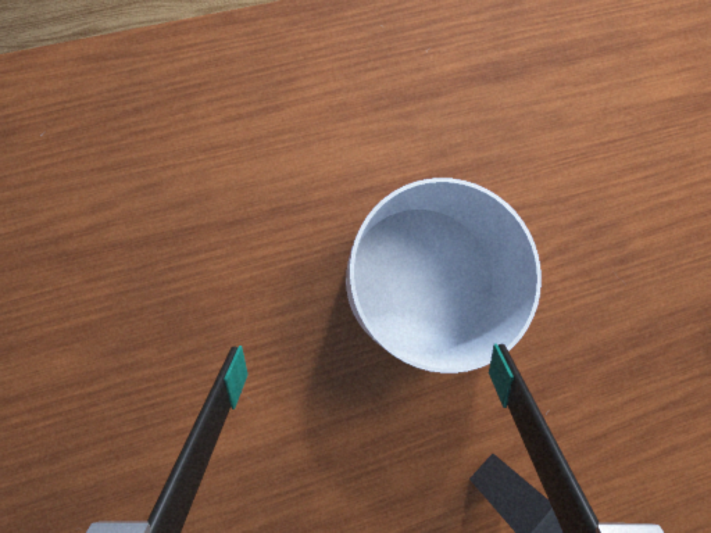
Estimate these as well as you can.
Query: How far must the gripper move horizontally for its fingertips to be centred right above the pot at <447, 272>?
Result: 6cm
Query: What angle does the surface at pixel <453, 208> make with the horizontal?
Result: 88°
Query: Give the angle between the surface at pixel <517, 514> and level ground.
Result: 90°
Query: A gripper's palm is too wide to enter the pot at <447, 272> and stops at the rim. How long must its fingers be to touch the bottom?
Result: 5cm
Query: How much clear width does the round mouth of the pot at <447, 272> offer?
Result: 10cm
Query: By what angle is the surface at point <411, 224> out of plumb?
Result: 90°
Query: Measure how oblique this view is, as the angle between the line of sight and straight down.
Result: 8°
